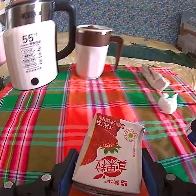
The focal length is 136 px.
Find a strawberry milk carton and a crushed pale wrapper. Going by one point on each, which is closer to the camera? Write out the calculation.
Strawberry milk carton: pixel (108, 142), depth: about 11.3 cm
Crushed pale wrapper: pixel (155, 78), depth: about 32.2 cm
Comparison: 11.3 < 32.2
Closer to the camera: strawberry milk carton
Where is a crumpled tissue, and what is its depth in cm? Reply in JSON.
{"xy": [168, 102], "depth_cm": 25.6}
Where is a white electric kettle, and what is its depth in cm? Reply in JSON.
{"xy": [31, 49], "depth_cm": 23.5}
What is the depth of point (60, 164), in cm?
9.1
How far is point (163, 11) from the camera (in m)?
1.072
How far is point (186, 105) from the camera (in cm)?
30.7
